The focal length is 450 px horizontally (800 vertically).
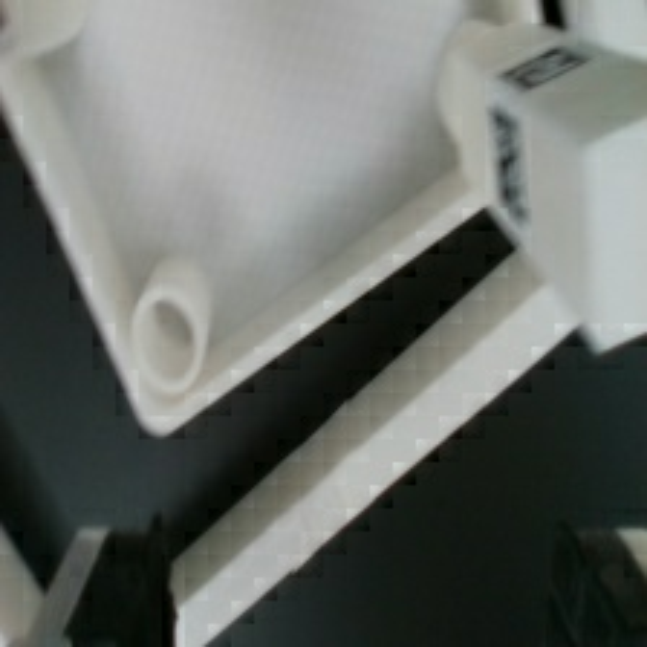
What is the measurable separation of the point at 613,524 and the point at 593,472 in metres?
0.030

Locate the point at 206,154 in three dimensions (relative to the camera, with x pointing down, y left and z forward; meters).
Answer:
(-0.046, 0.060, 0.227)

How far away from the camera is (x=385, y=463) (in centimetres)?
23.9

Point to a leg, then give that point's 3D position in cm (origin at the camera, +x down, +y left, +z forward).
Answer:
[374,440], at (3.6, -2.4, 23.6)

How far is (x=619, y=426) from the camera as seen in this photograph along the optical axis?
27.6cm

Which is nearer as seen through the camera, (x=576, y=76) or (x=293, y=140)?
(x=576, y=76)

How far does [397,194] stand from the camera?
0.773 ft

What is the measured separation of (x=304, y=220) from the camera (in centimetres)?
23.7

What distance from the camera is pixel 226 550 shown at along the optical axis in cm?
26.0

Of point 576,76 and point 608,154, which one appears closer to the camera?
point 608,154

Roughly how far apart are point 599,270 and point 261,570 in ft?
0.625

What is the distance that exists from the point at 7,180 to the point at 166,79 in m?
0.086

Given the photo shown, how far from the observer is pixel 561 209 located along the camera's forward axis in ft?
0.446

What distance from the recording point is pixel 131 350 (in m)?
0.229

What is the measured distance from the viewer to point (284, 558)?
252 mm

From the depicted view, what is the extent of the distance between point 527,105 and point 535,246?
0.090 feet

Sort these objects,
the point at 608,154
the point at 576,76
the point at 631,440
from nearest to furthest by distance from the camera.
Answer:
the point at 608,154 → the point at 576,76 → the point at 631,440

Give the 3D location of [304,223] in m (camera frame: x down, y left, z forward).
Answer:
(-0.028, 0.012, 0.237)
